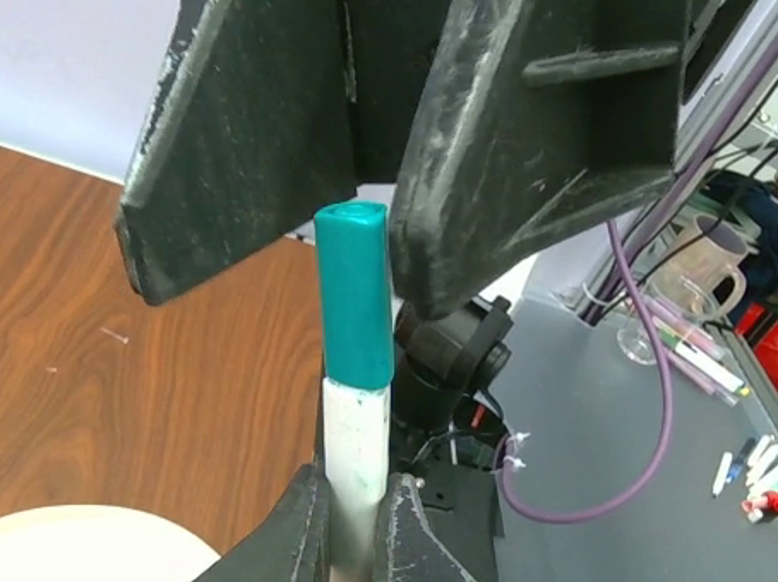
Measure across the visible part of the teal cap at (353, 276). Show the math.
Actual size: about 3.2 cm
Edges: (349, 202), (359, 387)
Size in the image = sqrt((359 - 349)^2 + (387 - 202)^2) = 185 px
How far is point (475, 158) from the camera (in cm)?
8.1
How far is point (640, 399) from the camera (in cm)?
76.8
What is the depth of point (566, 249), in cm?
82.7
